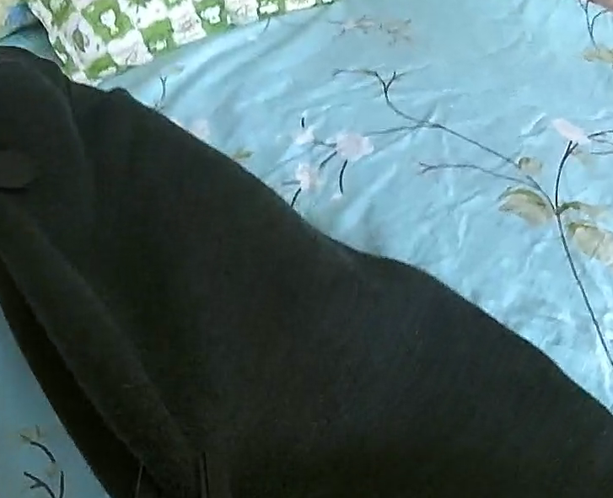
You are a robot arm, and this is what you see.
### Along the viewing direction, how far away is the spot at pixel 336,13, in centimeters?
approx. 50.4 cm

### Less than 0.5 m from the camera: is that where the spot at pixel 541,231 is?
yes

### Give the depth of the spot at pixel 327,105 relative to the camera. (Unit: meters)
approx. 0.359 m

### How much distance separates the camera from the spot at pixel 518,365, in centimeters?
approx. 16.9 cm

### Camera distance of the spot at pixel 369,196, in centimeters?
approx. 28.2 cm

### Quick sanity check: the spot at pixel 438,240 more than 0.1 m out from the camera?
yes

